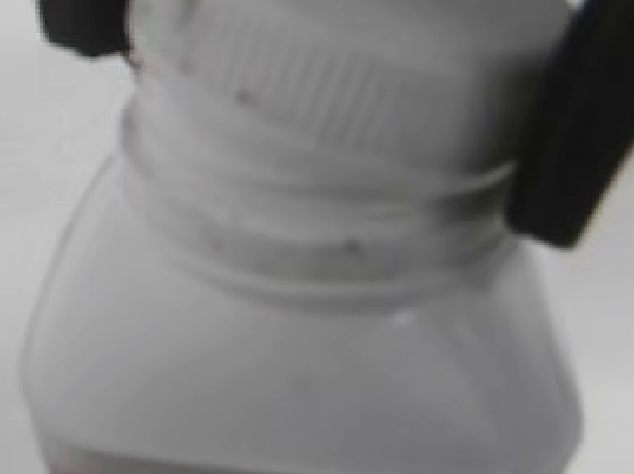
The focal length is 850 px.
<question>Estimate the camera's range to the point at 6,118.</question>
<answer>28.2 cm.</answer>
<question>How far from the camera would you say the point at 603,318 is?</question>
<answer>24.2 cm.</answer>
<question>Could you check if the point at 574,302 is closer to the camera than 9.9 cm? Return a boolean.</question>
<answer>False</answer>
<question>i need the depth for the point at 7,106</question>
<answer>28.8 cm.</answer>
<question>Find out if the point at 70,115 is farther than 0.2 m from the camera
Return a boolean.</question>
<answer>True</answer>
